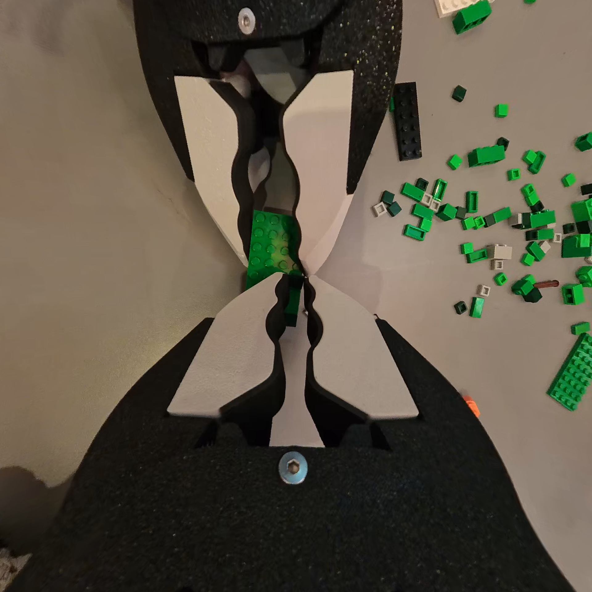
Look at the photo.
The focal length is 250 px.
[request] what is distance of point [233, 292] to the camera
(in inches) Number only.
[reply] 6.4
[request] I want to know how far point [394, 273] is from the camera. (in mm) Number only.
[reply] 183
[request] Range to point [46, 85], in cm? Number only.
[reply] 13.6
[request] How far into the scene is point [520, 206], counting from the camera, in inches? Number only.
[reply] 7.8
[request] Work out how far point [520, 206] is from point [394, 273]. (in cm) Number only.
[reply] 12.2
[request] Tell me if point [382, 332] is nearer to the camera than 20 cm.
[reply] yes
